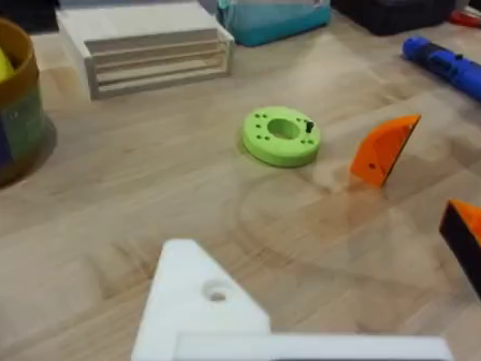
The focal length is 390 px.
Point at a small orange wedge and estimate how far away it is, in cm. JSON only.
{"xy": [384, 149], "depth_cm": 39.7}
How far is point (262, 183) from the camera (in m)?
0.401
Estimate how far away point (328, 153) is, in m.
0.454
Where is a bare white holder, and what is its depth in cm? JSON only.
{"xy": [198, 306], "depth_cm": 10.4}
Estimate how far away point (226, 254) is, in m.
0.335
